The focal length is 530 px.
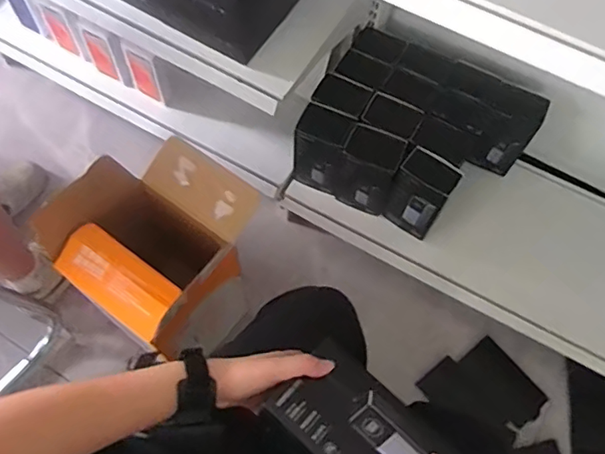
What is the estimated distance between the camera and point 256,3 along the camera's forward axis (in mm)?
858

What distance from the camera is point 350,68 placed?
108.2 centimetres

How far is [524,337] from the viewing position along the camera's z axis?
120.4cm

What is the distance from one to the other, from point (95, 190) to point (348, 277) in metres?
0.625

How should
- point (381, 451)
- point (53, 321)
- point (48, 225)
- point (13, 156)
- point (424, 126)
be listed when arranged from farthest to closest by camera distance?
point (13, 156)
point (53, 321)
point (424, 126)
point (48, 225)
point (381, 451)

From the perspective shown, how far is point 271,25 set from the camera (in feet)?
3.027

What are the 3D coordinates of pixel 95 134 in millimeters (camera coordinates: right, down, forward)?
(-532, -237, 1372)

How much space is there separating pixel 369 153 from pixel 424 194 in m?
0.127

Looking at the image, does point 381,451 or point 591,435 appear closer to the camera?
point 381,451

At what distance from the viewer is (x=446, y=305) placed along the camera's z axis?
1.236m

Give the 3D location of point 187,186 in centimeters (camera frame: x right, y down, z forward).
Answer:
(-19.4, -6.8, 90.3)

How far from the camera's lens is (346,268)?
4.120 feet

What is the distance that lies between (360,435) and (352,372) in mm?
59

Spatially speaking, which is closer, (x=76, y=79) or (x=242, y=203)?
(x=242, y=203)

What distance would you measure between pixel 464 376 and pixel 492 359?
7.5 cm

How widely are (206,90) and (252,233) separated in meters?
0.339

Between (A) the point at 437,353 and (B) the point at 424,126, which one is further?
(A) the point at 437,353

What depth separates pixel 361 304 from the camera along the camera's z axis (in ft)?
4.097

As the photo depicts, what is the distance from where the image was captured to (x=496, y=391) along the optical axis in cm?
118.6

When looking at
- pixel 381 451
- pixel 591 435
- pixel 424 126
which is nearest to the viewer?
pixel 381 451

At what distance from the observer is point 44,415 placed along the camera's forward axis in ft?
1.453

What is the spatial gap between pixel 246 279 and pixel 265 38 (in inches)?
21.64

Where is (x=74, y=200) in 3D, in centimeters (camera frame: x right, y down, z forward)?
(-35.9, -4.1, 83.8)
